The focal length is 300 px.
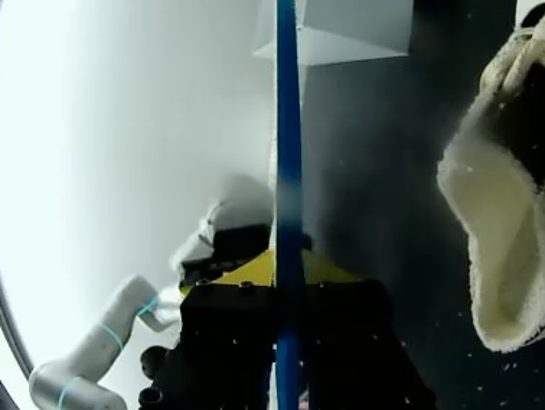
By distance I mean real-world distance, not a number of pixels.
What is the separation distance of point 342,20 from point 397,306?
1.116ft

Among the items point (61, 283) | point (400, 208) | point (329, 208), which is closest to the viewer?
point (400, 208)

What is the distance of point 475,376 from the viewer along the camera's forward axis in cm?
20.3

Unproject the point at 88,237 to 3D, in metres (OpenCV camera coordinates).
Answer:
(-0.825, 0.183, 1.199)

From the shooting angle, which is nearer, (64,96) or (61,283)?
(64,96)

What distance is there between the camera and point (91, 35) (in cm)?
93.7

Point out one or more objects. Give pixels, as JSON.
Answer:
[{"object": "insole", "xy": [286, 165]}]

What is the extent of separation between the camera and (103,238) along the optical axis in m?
1.217

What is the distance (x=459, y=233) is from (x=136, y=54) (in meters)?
1.214

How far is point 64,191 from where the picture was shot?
3.634ft

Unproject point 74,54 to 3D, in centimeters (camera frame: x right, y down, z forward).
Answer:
(-83.1, -56.2, 94.1)

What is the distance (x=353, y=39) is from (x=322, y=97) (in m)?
0.285

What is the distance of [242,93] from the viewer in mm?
1174

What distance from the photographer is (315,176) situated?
2.014ft

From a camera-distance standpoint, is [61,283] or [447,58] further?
[61,283]

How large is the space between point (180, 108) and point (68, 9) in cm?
69.3

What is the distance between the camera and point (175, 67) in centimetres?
106.9

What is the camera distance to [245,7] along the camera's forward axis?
1066 millimetres
